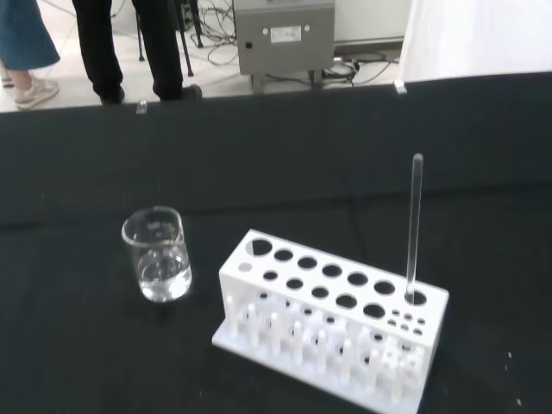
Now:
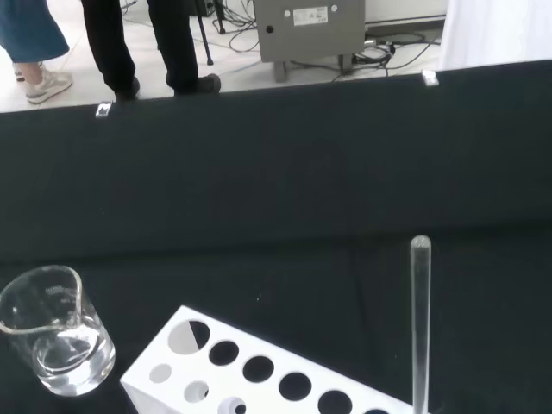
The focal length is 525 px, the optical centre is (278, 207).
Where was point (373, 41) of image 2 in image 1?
[340, 59]
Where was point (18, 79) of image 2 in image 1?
[5, 86]
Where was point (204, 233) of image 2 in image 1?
[241, 197]
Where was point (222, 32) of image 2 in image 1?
[200, 46]
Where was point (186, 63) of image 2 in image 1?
[173, 73]
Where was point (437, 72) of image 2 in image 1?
[404, 83]
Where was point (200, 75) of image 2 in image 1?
[183, 85]
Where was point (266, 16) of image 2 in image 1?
[246, 33]
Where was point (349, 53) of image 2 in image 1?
[320, 69]
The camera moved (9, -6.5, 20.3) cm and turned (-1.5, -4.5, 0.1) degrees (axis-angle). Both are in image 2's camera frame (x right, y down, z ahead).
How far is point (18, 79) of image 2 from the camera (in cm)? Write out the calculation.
Match in image 1: (5, 86)
Lens distortion: small
With the camera's turn undone = (5, 86) rotated by (1.5, 4.5, -0.1) degrees = (54, 77)
Parallax in x = 54 - 18 = 36 px
Pixels from centre = 54 - 278 = -224 px
Depth = (focal length * move right - pixels from centre * move ahead) / parallax = (525 * 9 - (-224) * 20.3) / 36 = (4725 - (-4547.2)) / 36 = 9272.2 / 36 = 257.6 cm
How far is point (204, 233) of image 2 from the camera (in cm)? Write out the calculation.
Match in image 1: (241, 197)
Lens distortion: small
With the camera's turn undone = (241, 197) rotated by (1.5, 4.5, -0.1) degrees = (282, 183)
Parallax in x = 282 - 204 = 78 px
Pixels from centre = 282 - 278 = 4 px
Depth = (focal length * move right - pixels from centre * move ahead) / parallax = (525 * 9 - 4 * 20.3) / 78 = (4725 - 81.2) / 78 = 4643.8 / 78 = 59.5 cm
